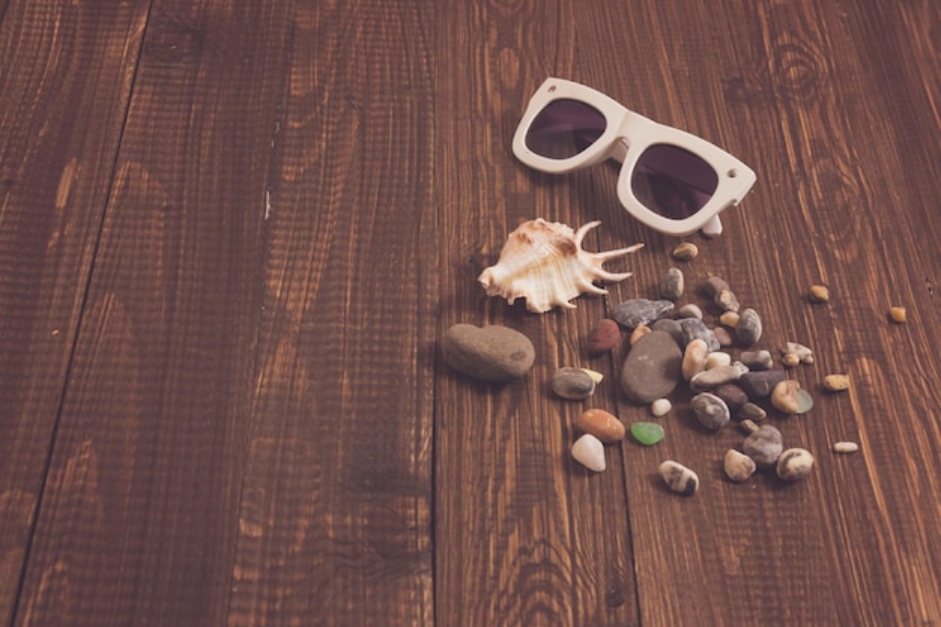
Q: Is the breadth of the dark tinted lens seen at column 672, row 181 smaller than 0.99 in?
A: no
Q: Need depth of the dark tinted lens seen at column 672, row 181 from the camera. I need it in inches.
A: 35.4 in
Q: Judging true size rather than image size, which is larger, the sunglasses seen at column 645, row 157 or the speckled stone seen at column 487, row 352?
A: the sunglasses
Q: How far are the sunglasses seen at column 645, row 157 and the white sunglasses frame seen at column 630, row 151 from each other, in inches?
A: 0.4 in
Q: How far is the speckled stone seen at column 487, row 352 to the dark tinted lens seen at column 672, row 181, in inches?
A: 6.8 in
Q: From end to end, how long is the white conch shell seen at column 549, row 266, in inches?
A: 3.7 in
